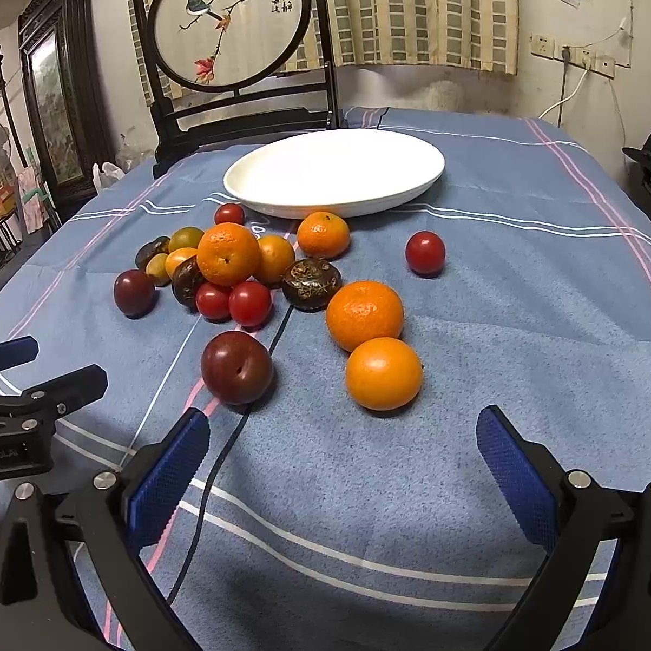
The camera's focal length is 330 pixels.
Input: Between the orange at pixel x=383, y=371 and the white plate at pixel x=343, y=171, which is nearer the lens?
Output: The orange is closer.
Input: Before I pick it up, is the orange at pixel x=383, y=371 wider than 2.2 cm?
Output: Yes
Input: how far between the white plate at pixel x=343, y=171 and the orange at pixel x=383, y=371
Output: It comes to 31.8 cm.
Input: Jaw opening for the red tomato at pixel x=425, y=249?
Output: roughly 3.0 cm
